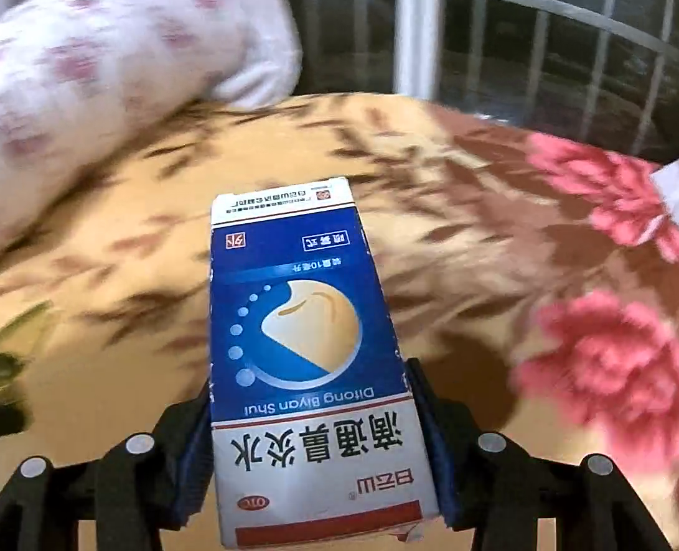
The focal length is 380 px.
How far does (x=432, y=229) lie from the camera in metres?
0.375

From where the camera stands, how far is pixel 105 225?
383mm

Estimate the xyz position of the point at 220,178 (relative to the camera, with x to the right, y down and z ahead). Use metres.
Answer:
(-0.144, -0.119, 0.443)

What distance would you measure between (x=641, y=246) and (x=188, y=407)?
0.471 m

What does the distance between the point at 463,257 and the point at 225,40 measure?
524 millimetres

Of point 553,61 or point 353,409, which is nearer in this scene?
point 353,409

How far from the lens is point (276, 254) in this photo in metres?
0.114

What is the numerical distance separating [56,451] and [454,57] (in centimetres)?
75.6

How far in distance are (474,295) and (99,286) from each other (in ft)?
1.139

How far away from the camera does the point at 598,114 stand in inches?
19.94

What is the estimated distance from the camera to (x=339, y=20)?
2.042ft

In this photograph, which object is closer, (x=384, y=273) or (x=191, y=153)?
(x=384, y=273)

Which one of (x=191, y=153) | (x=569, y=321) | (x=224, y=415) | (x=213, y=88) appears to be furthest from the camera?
(x=213, y=88)

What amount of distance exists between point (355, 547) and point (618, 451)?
0.203m

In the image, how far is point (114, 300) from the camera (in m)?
0.308

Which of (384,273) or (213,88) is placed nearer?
(384,273)

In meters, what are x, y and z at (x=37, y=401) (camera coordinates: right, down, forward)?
(-0.231, 0.098, 0.216)

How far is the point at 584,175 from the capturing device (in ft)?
1.423

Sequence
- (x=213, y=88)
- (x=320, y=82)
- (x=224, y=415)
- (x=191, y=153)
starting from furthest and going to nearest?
(x=320, y=82)
(x=213, y=88)
(x=191, y=153)
(x=224, y=415)

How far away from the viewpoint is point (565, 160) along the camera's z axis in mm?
459

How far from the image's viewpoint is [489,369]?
10.52 inches

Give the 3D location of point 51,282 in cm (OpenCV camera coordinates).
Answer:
(-29.3, 0.7, 31.2)

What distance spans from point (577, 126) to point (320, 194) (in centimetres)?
64.0
